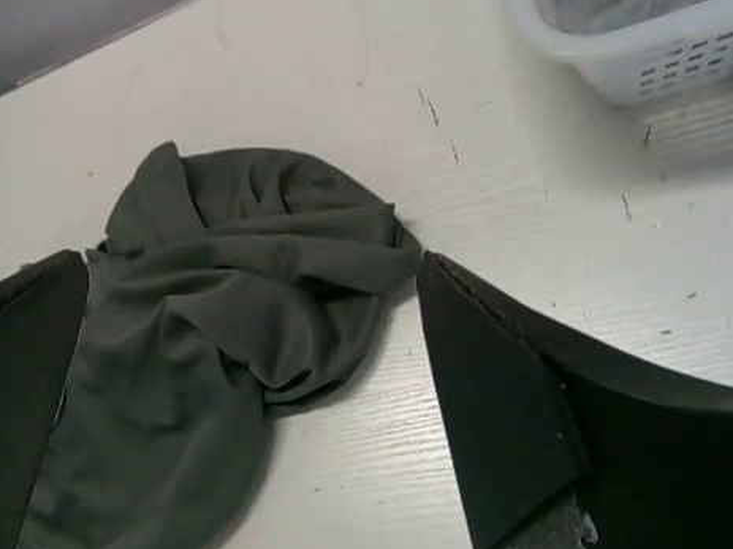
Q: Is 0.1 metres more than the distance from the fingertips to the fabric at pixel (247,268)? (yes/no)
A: no
